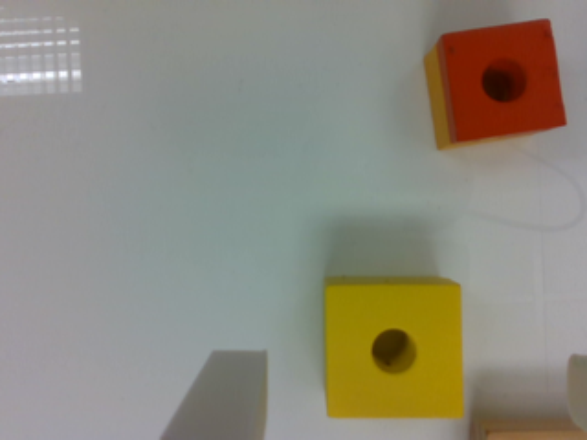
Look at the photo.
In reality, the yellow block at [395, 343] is 4.9 cm wide.
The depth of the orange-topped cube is 22.0 cm.
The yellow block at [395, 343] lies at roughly 22.4 cm from the camera.
